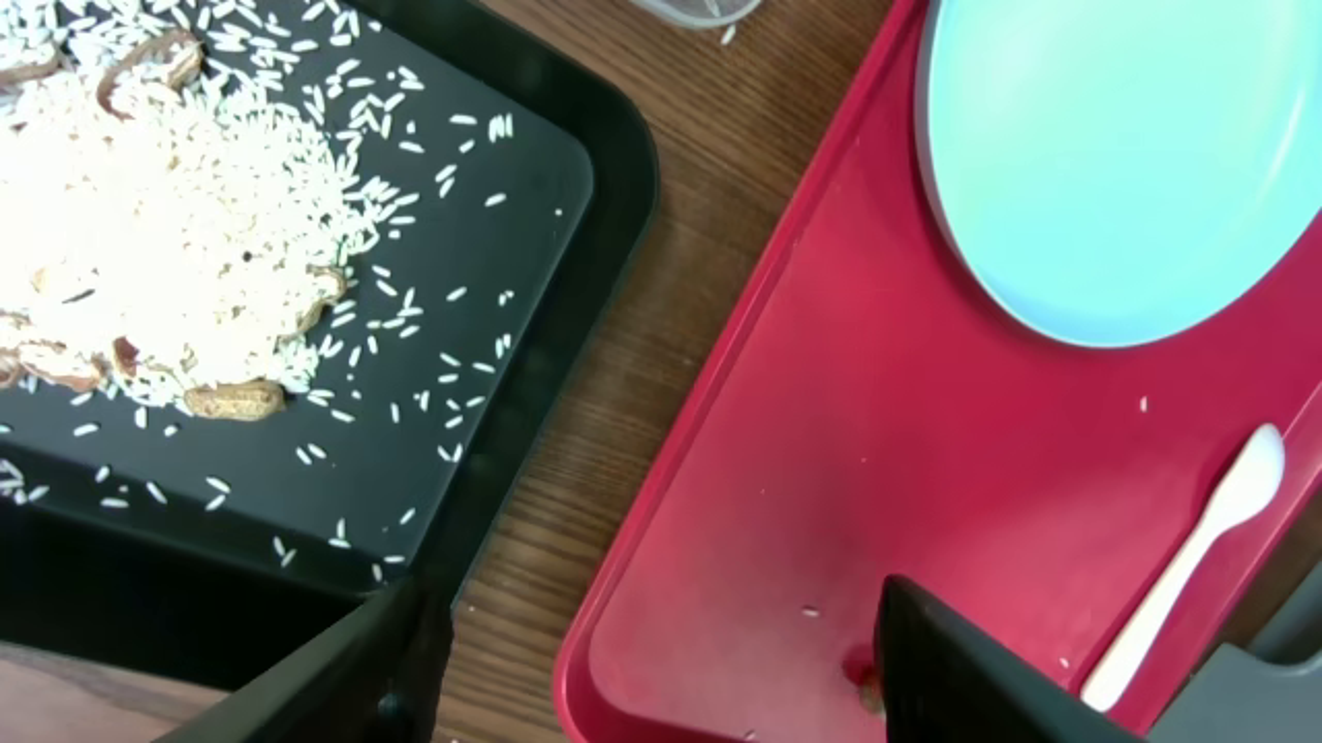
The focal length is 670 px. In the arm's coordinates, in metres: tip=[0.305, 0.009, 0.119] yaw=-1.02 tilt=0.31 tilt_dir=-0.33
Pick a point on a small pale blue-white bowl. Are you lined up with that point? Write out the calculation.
Small pale blue-white bowl: pixel (1122, 112)
Spot straight below the gripper: (571, 402)
Offset right in the picture ≈ 0.204 m
Offset up in the picture ≈ 0.089 m
Picture right, in the arm's axes = (cos(yaw), sin(yaw)) = (cos(-1.02), sin(-1.02)) = (0.523, -0.852)
Picture up, in the arm's axes = (-sin(yaw), cos(yaw)) = (0.852, 0.523)
Move = offset right × picture right + offset up × picture up = 0.204 × (0.523, -0.852) + 0.089 × (0.852, 0.523) = (0.183, -0.127) m
Goal = tip + move = (0.305, 0.009) + (0.183, -0.127) = (0.488, -0.118) m
Length of the move = √(0.183² + (-0.127)²) = 0.223 m
Lined up (within 0.02 m)? 0.223 ≥ 0.02, so no
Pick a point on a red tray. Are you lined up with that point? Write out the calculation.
Red tray: pixel (934, 446)
Spot straight below the gripper: (571, 402)
Offset right in the picture ≈ 0.145 m
Offset up in the picture ≈ -0.036 m
Picture right, in the arm's axes = (cos(yaw), sin(yaw)) = (cos(-1.02), sin(-1.02)) = (0.523, -0.852)
Picture up, in the arm's axes = (-sin(yaw), cos(yaw)) = (0.852, 0.523)
Move = offset right × picture right + offset up × picture up = 0.145 × (0.523, -0.852) + (-0.036) × (0.852, 0.523) = (0.045, -0.142) m
Goal = tip + move = (0.305, 0.009) + (0.045, -0.142) = (0.350, -0.133) m
Length of the move = √(0.045² + (-0.142)²) = 0.149 m
Lined up (within 0.02 m)? 0.149 ≥ 0.02, so no
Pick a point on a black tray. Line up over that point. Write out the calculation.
Black tray: pixel (172, 599)
Spot straight below the gripper: (571, 402)
Offset right in the picture ≈ -0.114 m
Offset up in the picture ≈ -0.056 m
Picture right, in the arm's axes = (cos(yaw), sin(yaw)) = (cos(-1.02), sin(-1.02)) = (0.523, -0.852)
Picture up, in the arm's axes = (-sin(yaw), cos(yaw)) = (0.852, 0.523)
Move = offset right × picture right + offset up × picture up = -0.114 × (0.523, -0.852) + (-0.056) × (0.852, 0.523) = (-0.107, 0.068) m
Goal = tip + move = (0.305, 0.009) + (-0.107, 0.068) = (0.198, 0.077) m
Length of the move = √((-0.107)² + 0.068²) = 0.127 m
Already lined up (within 0.02 m)? 0.127 ≥ 0.02, so no
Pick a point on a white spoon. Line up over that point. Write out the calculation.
White spoon: pixel (1246, 488)
Spot straight below the gripper: (571, 402)
Offset right in the picture ≈ 0.312 m
Offset up in the picture ≈ -0.069 m
Picture right, in the arm's axes = (cos(yaw), sin(yaw)) = (cos(-1.02), sin(-1.02)) = (0.523, -0.852)
Picture up, in the arm's axes = (-sin(yaw), cos(yaw)) = (0.852, 0.523)
Move = offset right × picture right + offset up × picture up = 0.312 × (0.523, -0.852) + (-0.069) × (0.852, 0.523) = (0.104, -0.302) m
Goal = tip + move = (0.305, 0.009) + (0.104, -0.302) = (0.409, -0.293) m
Length of the move = √(0.104² + (-0.302)²) = 0.319 m
Already lined up (within 0.02 m)? 0.319 ≥ 0.02, so no
